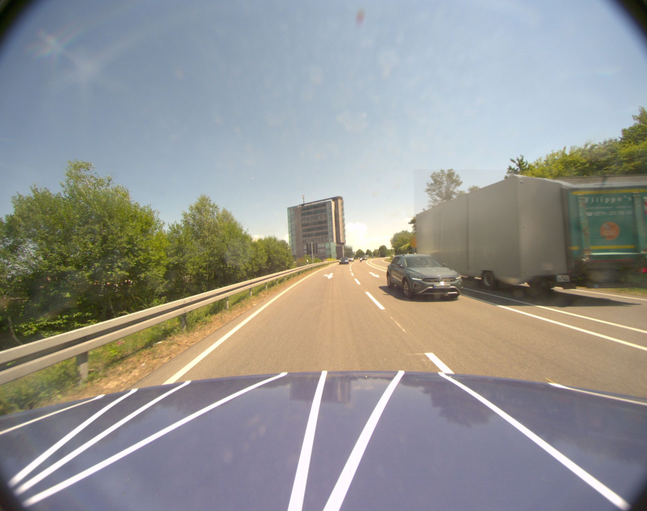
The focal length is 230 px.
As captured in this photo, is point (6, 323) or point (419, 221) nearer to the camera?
point (6, 323)

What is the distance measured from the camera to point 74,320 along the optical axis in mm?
11746

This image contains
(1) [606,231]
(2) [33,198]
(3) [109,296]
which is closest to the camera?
(1) [606,231]

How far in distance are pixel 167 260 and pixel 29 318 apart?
659cm

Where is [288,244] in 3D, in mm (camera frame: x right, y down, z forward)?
(-8607, -3252, 53945)

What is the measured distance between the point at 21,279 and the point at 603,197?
19.7 meters

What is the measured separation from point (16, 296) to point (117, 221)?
4.88m

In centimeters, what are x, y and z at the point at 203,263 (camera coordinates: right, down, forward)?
(-1072, 51, 2001)

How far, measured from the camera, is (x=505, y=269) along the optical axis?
8044 mm

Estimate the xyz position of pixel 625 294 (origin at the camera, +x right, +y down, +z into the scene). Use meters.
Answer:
(6.91, 0.83, 5.23)

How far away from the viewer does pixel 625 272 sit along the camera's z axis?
16.5ft

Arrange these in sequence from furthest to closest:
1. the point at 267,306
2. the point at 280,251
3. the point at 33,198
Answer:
the point at 280,251
the point at 33,198
the point at 267,306

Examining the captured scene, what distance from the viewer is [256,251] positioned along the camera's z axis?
3180 cm

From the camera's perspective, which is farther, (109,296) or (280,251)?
(280,251)

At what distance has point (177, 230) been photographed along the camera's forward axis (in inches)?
796

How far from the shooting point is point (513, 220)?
7.72 m

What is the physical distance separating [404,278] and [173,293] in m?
18.9

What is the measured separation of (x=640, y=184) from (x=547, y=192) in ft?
5.28

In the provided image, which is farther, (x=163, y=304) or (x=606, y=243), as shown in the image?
(x=163, y=304)

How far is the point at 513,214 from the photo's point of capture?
7.71 m

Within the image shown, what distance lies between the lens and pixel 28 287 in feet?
33.8

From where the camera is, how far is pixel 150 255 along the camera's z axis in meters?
13.7

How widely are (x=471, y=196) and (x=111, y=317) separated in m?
33.2
